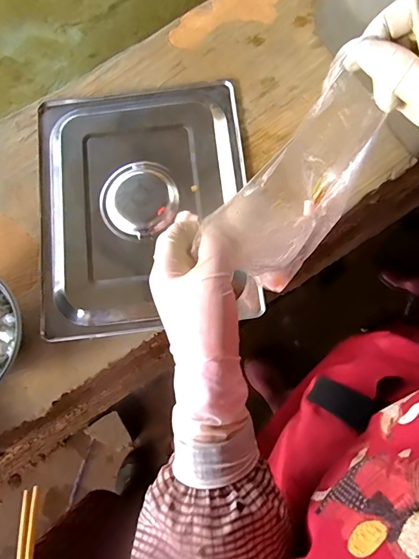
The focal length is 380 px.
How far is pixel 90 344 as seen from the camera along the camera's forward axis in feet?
1.486

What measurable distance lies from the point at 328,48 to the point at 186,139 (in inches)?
9.38

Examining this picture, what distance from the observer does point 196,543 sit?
0.242m

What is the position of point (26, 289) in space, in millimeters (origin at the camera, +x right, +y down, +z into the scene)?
(-223, 12, 468)

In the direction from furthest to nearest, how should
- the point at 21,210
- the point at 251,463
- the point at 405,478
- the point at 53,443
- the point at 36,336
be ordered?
1. the point at 53,443
2. the point at 21,210
3. the point at 36,336
4. the point at 251,463
5. the point at 405,478

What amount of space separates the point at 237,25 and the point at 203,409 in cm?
53.1

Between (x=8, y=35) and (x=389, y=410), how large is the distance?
60.57 inches

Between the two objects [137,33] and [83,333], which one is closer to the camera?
[83,333]

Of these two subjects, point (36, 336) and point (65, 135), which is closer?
point (36, 336)

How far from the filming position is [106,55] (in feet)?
4.105

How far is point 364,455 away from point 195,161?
0.375 meters

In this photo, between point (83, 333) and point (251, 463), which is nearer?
point (251, 463)

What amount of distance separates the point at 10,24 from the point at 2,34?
41 mm

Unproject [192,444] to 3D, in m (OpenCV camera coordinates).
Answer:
(-0.011, 0.112, 0.260)

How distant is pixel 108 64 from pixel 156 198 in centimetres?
24.0

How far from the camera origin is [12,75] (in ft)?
3.969

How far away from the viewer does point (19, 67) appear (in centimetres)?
121.7

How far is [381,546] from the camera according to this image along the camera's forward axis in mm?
186

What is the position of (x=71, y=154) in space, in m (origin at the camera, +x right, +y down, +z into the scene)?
(-0.178, -0.163, 0.495)

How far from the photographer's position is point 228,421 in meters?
0.260

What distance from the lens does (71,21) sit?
1.282m

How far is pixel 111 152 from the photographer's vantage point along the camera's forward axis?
49.4 cm

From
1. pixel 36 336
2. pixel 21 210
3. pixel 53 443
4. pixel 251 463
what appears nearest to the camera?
pixel 251 463
